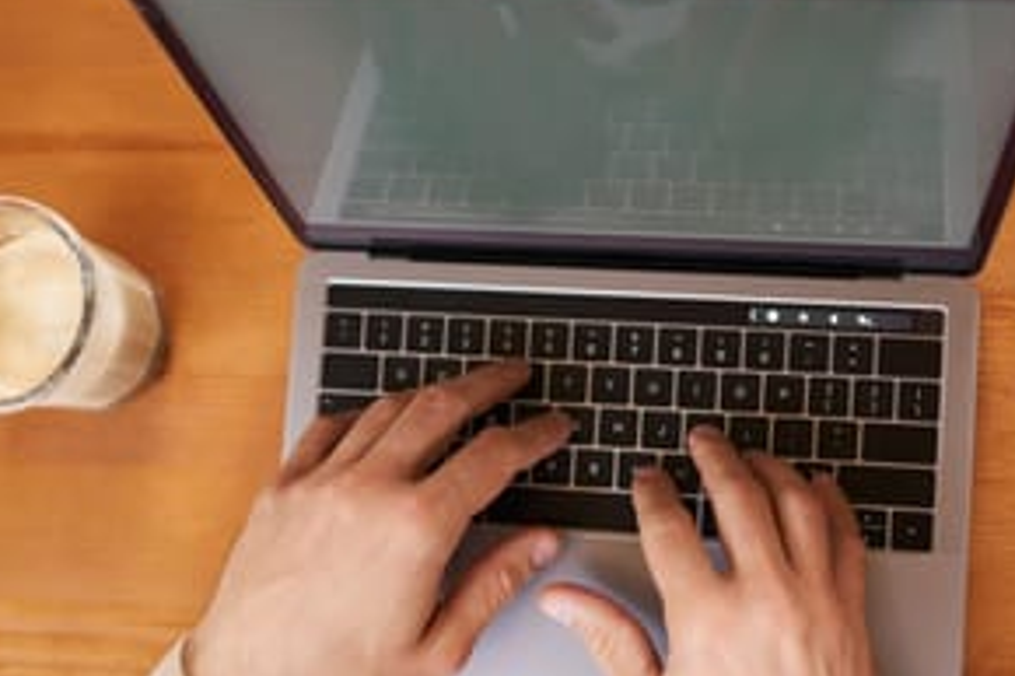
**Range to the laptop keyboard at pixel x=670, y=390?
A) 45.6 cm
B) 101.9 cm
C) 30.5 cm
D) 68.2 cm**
D

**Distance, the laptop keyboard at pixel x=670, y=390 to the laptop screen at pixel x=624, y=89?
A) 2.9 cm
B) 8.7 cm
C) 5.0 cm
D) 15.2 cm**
D

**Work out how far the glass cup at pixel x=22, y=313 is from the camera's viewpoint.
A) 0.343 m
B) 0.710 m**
B

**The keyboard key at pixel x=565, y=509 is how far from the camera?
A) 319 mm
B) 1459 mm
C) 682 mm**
C

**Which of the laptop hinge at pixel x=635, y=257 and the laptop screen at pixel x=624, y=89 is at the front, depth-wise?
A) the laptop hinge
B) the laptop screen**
B

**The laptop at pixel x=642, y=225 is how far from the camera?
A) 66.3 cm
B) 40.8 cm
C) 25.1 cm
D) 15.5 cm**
A

